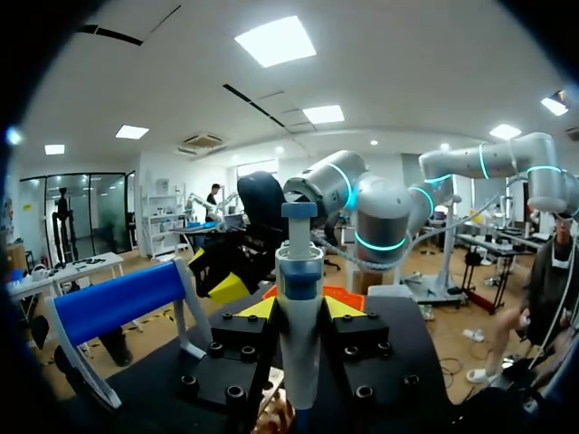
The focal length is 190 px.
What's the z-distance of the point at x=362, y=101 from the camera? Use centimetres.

Close to 231.9 cm.

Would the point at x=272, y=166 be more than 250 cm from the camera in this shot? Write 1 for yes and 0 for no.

1

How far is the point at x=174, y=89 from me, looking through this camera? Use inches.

Roughly 60.0 in from the viewpoint.

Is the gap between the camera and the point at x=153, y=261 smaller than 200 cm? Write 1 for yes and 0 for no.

0

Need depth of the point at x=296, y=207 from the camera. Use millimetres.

Around 94 mm.

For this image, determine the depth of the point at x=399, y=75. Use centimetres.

Somewhere near 148.4 cm.

